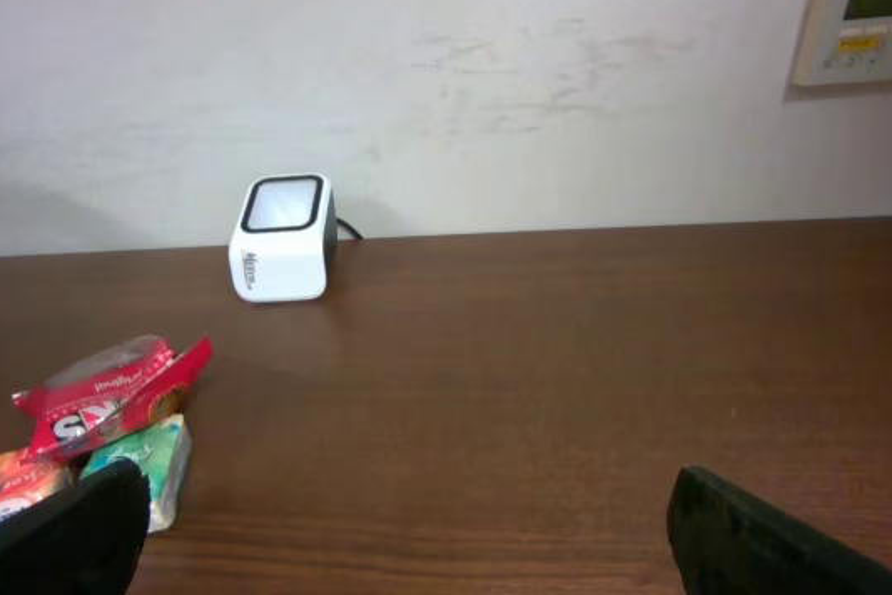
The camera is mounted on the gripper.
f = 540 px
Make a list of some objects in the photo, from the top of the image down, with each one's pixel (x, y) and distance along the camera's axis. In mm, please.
1. white barcode scanner box: [283, 243], 493 mm
2. red snack bag: [117, 391], 336 mm
3. green tissue pack: [161, 452], 316 mm

